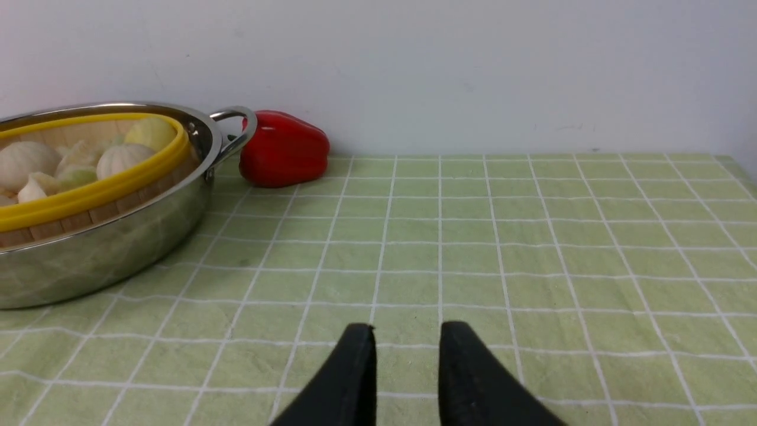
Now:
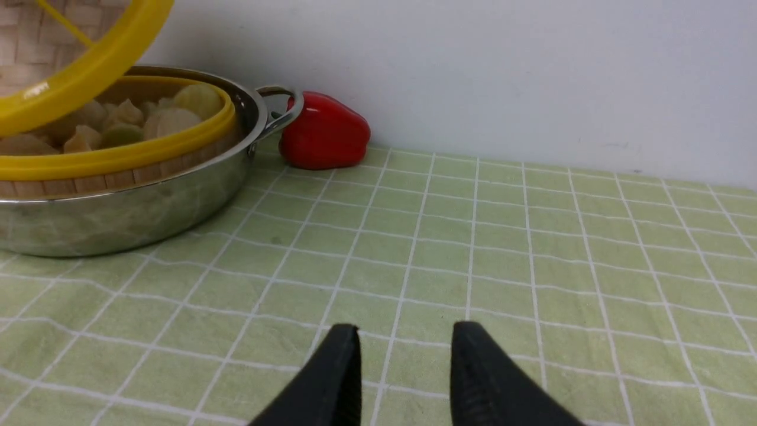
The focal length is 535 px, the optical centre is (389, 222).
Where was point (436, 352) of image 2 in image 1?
[411, 354]
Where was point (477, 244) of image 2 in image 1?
[445, 241]
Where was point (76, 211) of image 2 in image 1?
[35, 259]
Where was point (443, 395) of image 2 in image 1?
[424, 395]
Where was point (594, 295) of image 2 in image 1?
[562, 276]
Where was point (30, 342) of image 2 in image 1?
[4, 397]
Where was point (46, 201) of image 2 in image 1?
[5, 253]
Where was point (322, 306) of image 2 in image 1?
[295, 322]
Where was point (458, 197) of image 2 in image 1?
[422, 197]
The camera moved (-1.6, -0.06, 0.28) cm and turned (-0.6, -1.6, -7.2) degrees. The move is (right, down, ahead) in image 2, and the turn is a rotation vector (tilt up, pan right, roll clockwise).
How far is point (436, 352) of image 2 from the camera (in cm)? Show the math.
In image 1: (411, 354)
Lens distortion: small
Without the rotation = (411, 354) rotated by (0.6, 1.6, 7.2) degrees = (410, 351)
Shift in x = 410 - 436 = -26 px
Pixels from centre = 410 - 389 = 21 px
Depth = (focal length × move right - pixels from centre × move ahead) / shift = (535 × (-1.6) - 21 × 0.28) / (-26) = (-856 - 5.88) / (-26) = -861.88 / (-26) = 33.1 cm
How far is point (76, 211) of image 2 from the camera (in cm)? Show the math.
In image 1: (35, 259)
Lens distortion: small
Without the rotation = (35, 259) rotated by (0.6, 1.6, 7.2) degrees = (55, 210)
Shift in x = 55 - 76 = -21 px
Pixels from centre = 55 - 389 = -334 px
Depth = (focal length × move right - pixels from centre × move ahead) / shift = (535 × (-1.6) - (-334) × 0.28) / (-21) = (-856 - (-93.52)) / (-21) = -762.48 / (-21) = 36.3 cm
